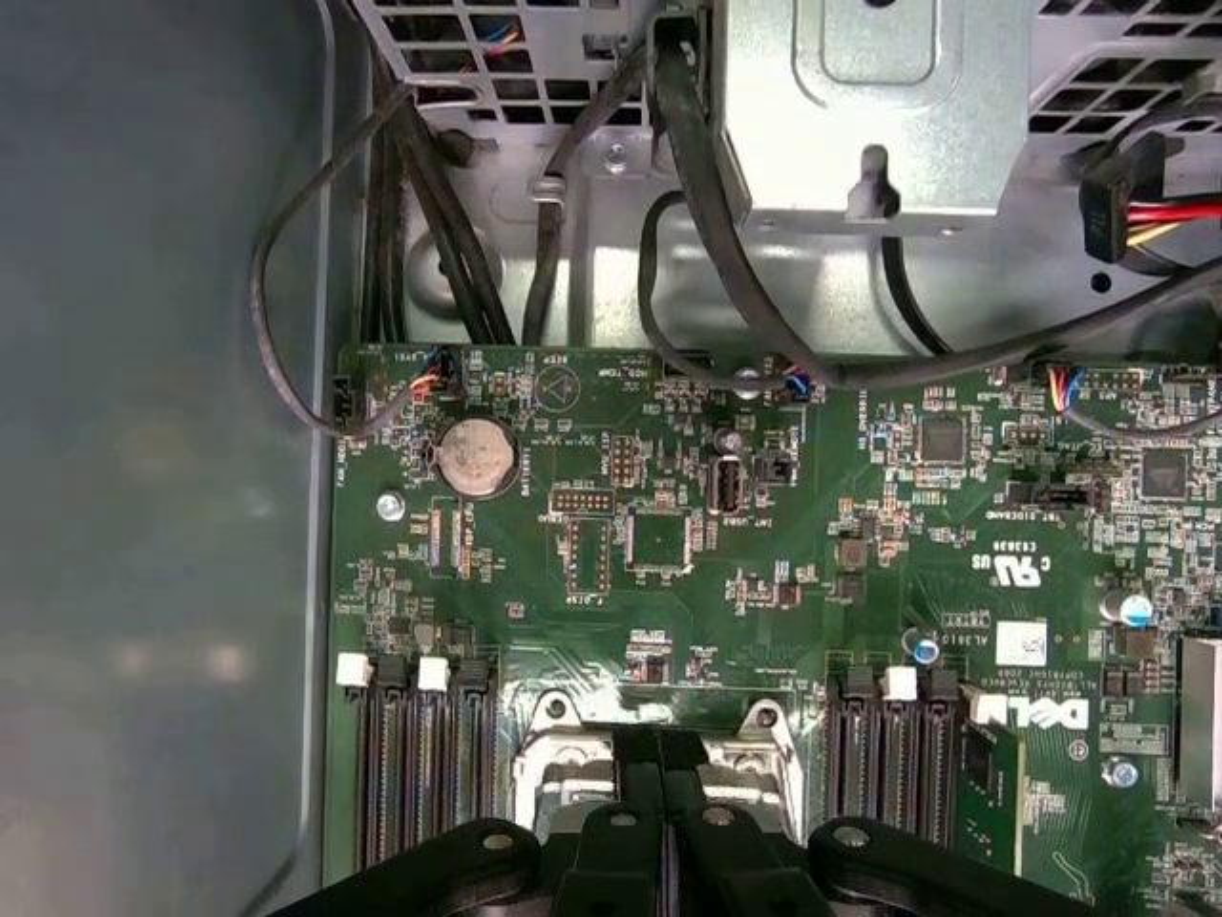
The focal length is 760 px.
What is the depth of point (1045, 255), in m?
0.211
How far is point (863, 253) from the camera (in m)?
0.213
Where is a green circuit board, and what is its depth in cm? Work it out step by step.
Position in the image: (684, 553)
Edge pixels: (330, 611), (1177, 645)
Size in the image = √((1177 - 330)² + (645 - 611)²) = 848 px
Real size ≈ 22.5 cm
Depth = focal length · real size / size in the image = 760 · 22.5 / 848 = 20.2 cm
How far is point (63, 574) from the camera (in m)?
0.113
